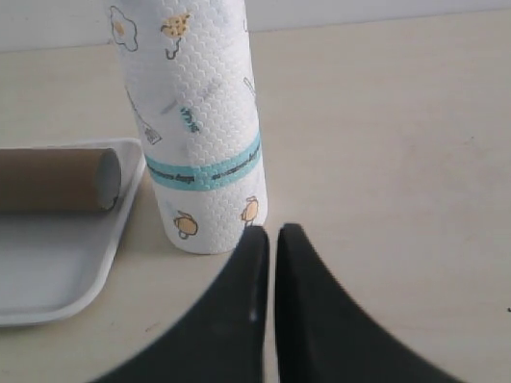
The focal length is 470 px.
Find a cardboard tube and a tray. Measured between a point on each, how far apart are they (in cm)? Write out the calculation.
Cardboard tube: pixel (48, 180), depth ≈ 37.0 cm
Tray: pixel (39, 267), depth ≈ 35.1 cm
Offset in the image plane ≈ 6.2 cm
Depth offset = 37.0 − 35.1 = 1.9 cm
Total distance = √(offset in the image plane² + depth offset²) = √(6.2² + 1.9²) = 6.5 cm
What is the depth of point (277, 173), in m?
0.42
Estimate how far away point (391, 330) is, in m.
0.29
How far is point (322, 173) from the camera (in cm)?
41.2
